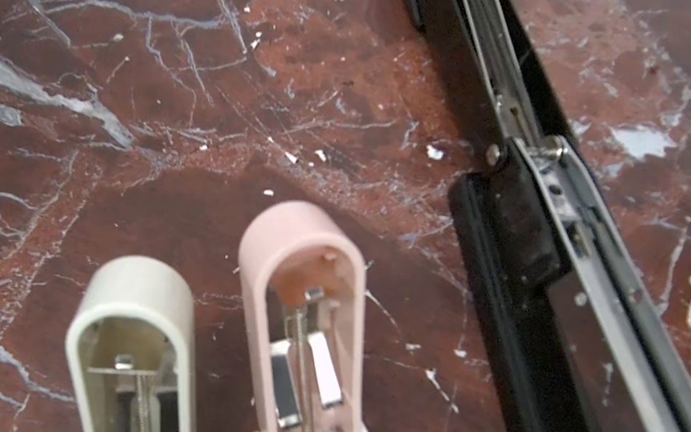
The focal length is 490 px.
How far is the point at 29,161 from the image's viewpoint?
16.5 centimetres

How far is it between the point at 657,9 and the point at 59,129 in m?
0.26

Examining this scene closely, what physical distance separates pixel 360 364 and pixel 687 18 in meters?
0.24

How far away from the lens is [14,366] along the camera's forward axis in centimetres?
12.7

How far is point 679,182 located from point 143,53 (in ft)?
0.68

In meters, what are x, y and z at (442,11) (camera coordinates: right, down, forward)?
(0.033, -0.071, 0.215)

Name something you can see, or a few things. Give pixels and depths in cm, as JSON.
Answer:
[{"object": "long black stapler", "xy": [588, 332], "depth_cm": 14.6}]

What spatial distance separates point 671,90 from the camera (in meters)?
0.24

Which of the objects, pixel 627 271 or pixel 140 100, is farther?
pixel 140 100

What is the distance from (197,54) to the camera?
20.8 centimetres

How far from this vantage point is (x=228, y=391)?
0.14m

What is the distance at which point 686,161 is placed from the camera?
22.5 centimetres

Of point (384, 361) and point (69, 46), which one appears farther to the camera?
point (69, 46)

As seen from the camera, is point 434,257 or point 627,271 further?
point 434,257

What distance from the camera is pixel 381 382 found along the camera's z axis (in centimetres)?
15.3

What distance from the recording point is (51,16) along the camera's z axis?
0.670 feet

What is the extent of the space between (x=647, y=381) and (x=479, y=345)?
41mm

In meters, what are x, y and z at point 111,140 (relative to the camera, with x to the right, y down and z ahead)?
(-0.089, -0.028, 0.177)
